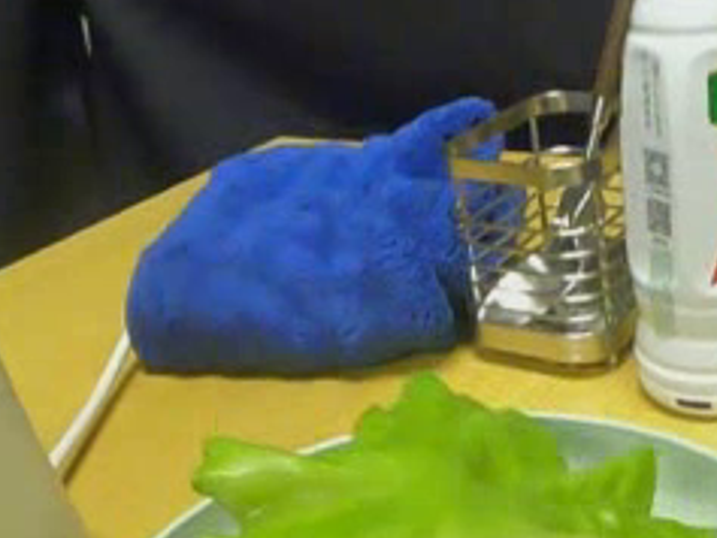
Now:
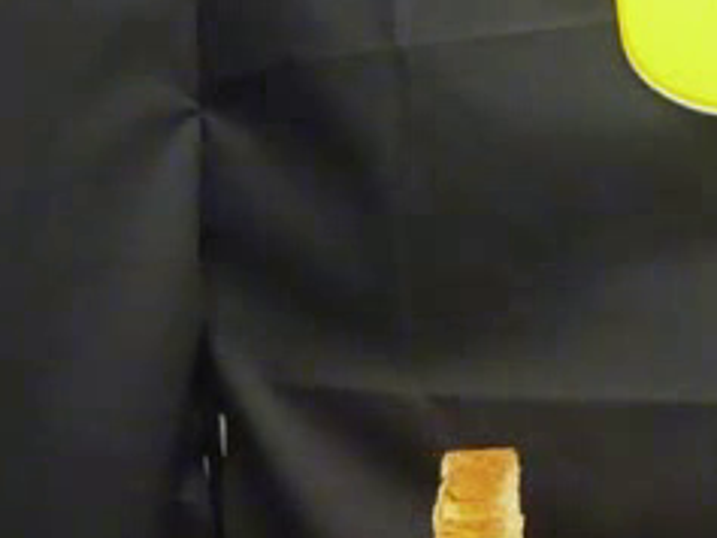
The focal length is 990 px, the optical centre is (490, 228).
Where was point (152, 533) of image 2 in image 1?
[12, 152]
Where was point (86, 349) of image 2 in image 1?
out of view
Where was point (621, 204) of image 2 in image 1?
out of view
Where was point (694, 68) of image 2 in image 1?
out of view
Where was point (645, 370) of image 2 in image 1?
out of view
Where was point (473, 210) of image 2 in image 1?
out of view
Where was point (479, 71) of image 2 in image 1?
out of view
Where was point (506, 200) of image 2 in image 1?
out of view
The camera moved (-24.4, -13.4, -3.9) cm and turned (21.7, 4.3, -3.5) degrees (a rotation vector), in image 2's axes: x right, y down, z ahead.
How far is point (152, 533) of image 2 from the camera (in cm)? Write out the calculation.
Same point in image 1: (12, 152)
Lens distortion: too large to triangulate
Estimated depth ≈ 96.9 cm
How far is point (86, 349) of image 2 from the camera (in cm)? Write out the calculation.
Same point in image 1: out of view, so can't triangulate
Estimated depth ≈ 92.3 cm
